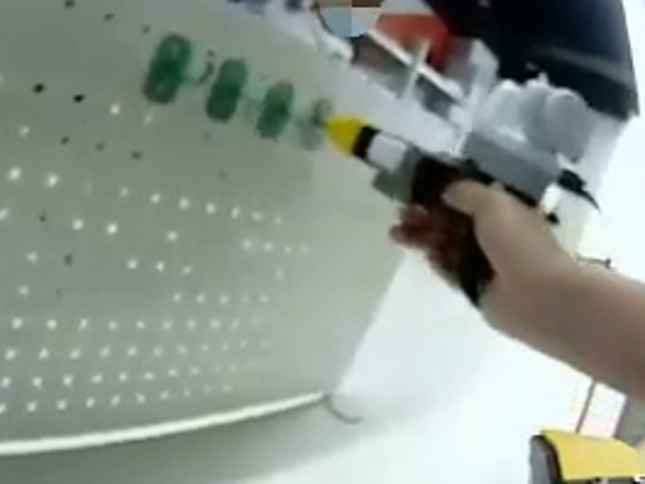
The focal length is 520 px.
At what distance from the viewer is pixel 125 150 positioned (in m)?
0.305

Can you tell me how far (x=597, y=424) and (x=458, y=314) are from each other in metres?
0.527

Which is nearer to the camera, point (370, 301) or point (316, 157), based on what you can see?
point (316, 157)

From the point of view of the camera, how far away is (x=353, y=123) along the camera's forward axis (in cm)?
38.0

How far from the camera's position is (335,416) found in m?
0.631

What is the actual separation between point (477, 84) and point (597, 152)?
1475mm

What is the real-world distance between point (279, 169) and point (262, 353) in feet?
0.656

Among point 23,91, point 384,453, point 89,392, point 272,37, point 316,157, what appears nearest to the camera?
point 23,91

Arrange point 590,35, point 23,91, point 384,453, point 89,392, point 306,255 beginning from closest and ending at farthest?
1. point 23,91
2. point 89,392
3. point 306,255
4. point 384,453
5. point 590,35

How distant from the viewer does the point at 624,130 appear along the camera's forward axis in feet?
15.285

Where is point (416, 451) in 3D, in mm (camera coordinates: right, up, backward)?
(126, -267, -624)

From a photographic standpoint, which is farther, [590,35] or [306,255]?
[590,35]

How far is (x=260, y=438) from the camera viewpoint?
0.523m

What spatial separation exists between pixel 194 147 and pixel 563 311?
0.845ft

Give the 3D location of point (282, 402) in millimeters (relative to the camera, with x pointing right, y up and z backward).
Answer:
(-44, -190, -596)

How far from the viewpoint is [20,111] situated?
244 mm

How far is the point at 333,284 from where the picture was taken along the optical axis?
21.89 inches

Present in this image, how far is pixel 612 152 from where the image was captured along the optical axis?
4.733 m

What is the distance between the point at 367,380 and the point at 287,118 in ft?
1.628

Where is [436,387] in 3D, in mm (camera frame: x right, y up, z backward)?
(196, -245, -843)

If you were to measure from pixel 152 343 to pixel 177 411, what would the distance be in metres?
0.103

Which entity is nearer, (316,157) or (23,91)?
(23,91)

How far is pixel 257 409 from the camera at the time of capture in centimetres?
56.3
